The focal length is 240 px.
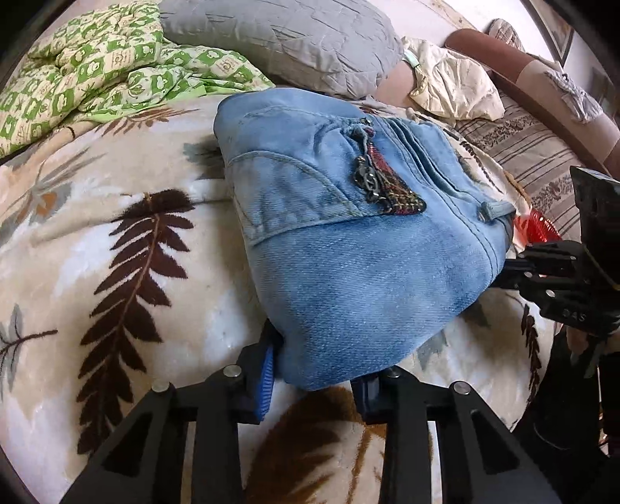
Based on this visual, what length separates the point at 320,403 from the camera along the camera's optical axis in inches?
4.06

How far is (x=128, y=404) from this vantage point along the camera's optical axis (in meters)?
0.07

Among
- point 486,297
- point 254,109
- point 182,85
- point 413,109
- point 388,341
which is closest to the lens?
point 388,341

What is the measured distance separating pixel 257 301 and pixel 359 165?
0.288ft

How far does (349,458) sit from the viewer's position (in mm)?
89

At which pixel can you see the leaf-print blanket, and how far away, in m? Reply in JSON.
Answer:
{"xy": [116, 240], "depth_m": 0.118}

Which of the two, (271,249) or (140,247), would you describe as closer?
(271,249)

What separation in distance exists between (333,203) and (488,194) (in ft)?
0.99

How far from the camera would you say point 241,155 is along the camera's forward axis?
11.7cm

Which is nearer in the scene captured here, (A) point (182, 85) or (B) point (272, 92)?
(B) point (272, 92)

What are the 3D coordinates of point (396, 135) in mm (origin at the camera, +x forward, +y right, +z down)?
(168, 73, -109)

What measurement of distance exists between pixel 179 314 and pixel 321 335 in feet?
0.25

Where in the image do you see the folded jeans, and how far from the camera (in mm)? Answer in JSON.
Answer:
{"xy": [348, 248], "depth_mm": 88}

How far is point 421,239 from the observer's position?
0.09 m

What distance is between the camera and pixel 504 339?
158 millimetres

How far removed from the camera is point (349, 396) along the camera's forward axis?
108 millimetres

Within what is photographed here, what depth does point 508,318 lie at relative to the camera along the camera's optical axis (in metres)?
0.17

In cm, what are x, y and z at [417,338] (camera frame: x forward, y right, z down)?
(7.6, 3.9, 2.6)

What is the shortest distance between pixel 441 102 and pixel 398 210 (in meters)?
0.78
